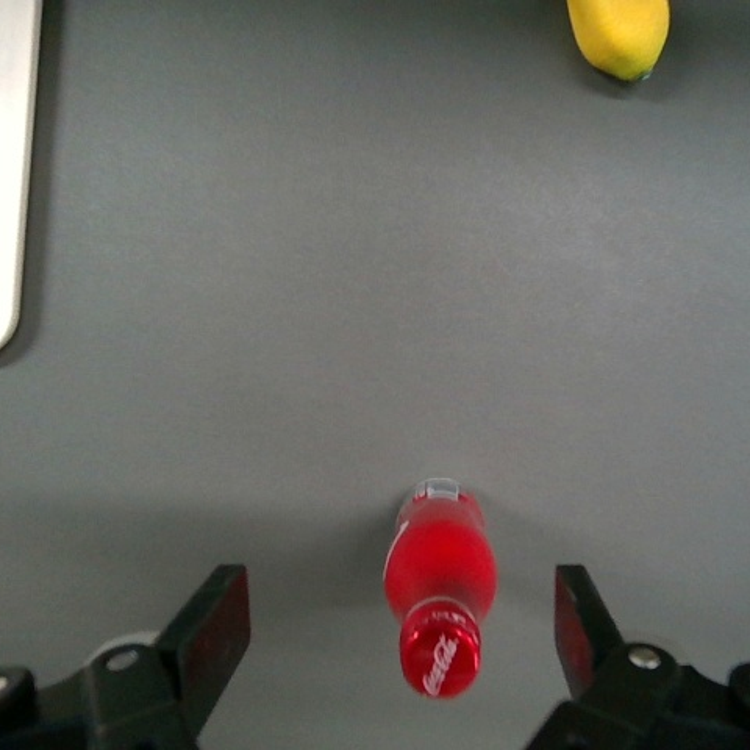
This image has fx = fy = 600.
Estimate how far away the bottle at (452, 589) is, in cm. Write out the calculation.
Actual size ≈ 4.8 cm
Opposite edges: (385, 589), (496, 589)
Apparent size = 496 - 385 = 111 px
Distance from the camera = focal length · actual size / apparent size = 600 · 4.8 / 111 = 25.9 cm
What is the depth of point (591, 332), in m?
0.379
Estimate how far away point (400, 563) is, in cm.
26.0
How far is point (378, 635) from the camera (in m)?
0.380
